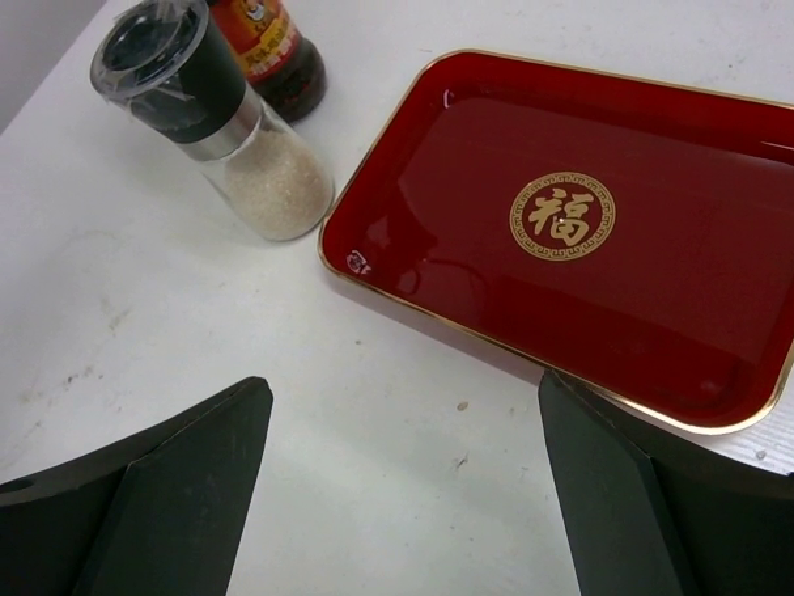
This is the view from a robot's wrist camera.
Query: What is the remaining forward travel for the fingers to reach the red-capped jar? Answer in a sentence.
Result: I'd say 25.7 cm.
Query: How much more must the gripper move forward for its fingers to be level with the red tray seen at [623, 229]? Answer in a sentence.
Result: The red tray is 12.4 cm ahead.
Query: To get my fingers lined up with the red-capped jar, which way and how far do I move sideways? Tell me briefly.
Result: Close to 8.2 cm left.
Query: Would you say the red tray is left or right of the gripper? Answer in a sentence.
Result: It's right for the red tray.
